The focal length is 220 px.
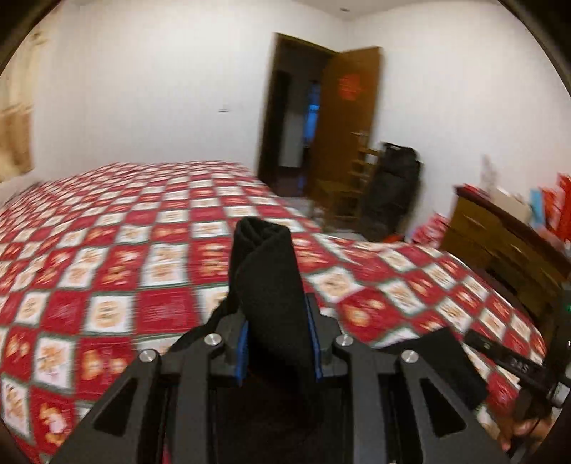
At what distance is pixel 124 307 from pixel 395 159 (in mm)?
2114

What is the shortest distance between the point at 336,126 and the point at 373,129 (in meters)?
0.623

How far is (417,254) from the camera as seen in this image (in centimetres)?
50.5

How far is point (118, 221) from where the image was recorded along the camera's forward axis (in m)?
0.457

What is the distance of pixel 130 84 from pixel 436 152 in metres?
3.038

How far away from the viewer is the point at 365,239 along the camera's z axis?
204.5 centimetres

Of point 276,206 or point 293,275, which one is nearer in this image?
point 293,275

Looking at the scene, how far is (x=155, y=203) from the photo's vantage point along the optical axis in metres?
0.590

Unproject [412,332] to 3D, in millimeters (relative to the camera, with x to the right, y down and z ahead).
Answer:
(206, 137, 272)

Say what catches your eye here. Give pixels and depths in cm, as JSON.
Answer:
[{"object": "black pants", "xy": [266, 286], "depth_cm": 9.5}, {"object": "bed", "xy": [107, 250], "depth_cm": 35.5}]

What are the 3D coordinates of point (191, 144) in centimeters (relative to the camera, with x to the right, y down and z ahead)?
(-96.7, -109.4, 211.2)

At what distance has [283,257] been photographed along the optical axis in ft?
0.336

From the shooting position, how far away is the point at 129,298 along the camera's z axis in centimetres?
27.0

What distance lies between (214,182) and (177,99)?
183.7 centimetres

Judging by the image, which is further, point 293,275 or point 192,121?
point 192,121

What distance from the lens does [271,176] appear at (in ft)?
11.221

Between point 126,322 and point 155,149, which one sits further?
point 155,149

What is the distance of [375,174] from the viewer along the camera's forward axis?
75.18 inches
